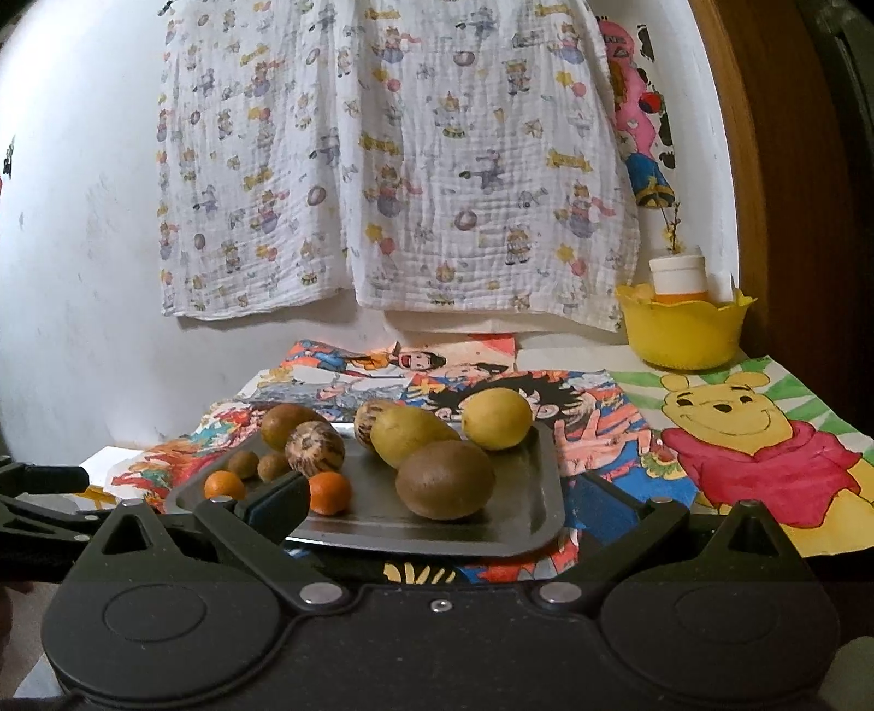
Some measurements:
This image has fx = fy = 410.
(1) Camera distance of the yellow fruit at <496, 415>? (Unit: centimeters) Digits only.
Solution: 33.8
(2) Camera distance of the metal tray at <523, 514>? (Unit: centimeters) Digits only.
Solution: 25.8
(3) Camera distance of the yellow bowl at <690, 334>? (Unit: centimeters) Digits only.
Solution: 44.0
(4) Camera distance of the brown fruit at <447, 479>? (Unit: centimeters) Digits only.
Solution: 24.4
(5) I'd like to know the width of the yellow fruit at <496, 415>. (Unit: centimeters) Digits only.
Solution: 6.1
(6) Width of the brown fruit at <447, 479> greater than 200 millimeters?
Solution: nope
